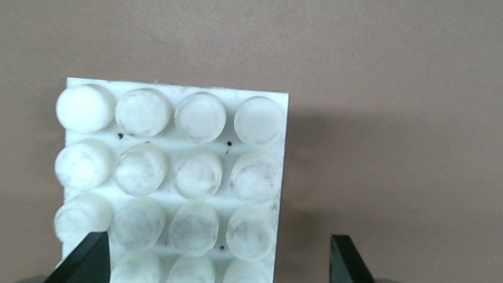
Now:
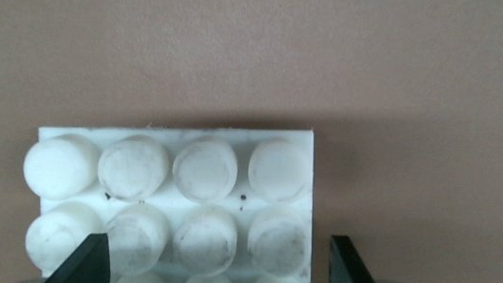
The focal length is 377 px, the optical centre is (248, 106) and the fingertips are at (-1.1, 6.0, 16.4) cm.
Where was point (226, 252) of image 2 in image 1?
[213, 182]
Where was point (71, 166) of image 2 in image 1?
[94, 108]
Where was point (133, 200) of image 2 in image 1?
[142, 138]
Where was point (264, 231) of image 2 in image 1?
[243, 167]
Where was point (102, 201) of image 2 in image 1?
[115, 140]
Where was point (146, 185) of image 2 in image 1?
[153, 126]
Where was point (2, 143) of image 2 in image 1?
[36, 89]
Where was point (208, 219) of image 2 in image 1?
[200, 155]
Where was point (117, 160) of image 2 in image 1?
[132, 105]
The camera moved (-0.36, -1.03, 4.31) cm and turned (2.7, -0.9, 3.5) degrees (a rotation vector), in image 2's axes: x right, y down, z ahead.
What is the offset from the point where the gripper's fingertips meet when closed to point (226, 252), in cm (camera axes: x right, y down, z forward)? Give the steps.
Same point in image 1: (213, 182)
Lens distortion: small
Without the rotation = (213, 182) rotated by (-2.7, 0.9, -3.5) degrees = (224, 202)
Disparity in y = 202 - 252 = -50 px
Pixels from centre = 202 - 106 = 96 px
Depth = (focal length * move down - pixels from centre * move ahead) / disparity = (377 * (-1.03) - 96 * 4.31) / (-50) = (-388.31 - 413.76) / (-50) = -802.07 / (-50) = 16.0 cm
Right of the camera = (x - centre x) * depth / focal length = (226 - 248) * 16.0 / 377 = -0.9 cm
Down from the camera = (y - centre y) * depth / focal length = (252 - 106) * 16.0 / 377 = 6.2 cm
From the fingertips = (right, down, depth) - fingertips = (-0.9, 6.2, 16.0) - (-1.1, 6.0, 16.4) = (0.2, 0.2, -0.4) cm
Is that point where the fingertips would close? yes
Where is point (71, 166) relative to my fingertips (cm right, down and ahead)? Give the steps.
Same point in image 1: (94, 108)
Lens distortion: small
Without the rotation = (94, 108) rotated by (-2.7, 0.9, -3.5) degrees = (102, 135)
Disparity in x = 102 - 71 = 31 px
Pixels from centre = 102 - 248 = -146 px
Depth = (focal length * move right - pixels from centre * move ahead) / disparity = (377 * (-0.36) - (-146) * 4.31) / 31 = (-135.72 - (-629.26)) / 31 = 493.54 / 31 = 15.9 cm
Right of the camera = (x - centre x) * depth / focal length = (71 - 248) * 15.9 / 377 = -7.5 cm
Down from the camera = (y - centre y) * depth / focal length = (166 - 106) * 15.9 / 377 = 2.5 cm
From the fingertips = (right, down, depth) - fingertips = (-7.5, 2.5, 15.9) - (-1.1, 6.0, 16.4) = (-6.4, -3.5, -0.5) cm
Is that point where the fingertips would close? no
